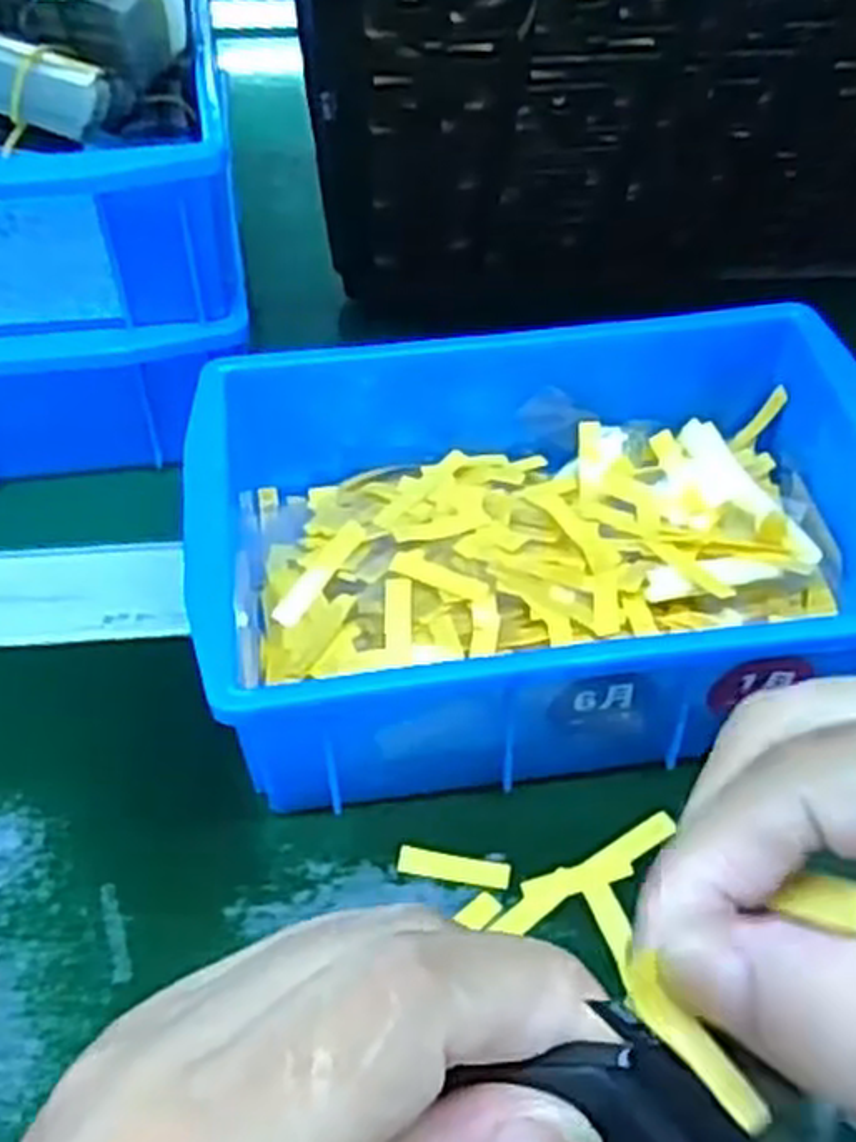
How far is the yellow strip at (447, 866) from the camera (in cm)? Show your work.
Edges: (398, 858), (510, 878)
Actual size ≈ 3.1 cm
Apparent size = √((510 - 398)² + (878 - 858)²) = 114 px
Focal length ≈ 1170 px
Distance = focal length × actual size / apparent size = 1170 × 3.1 / 114 = 31.8 cm
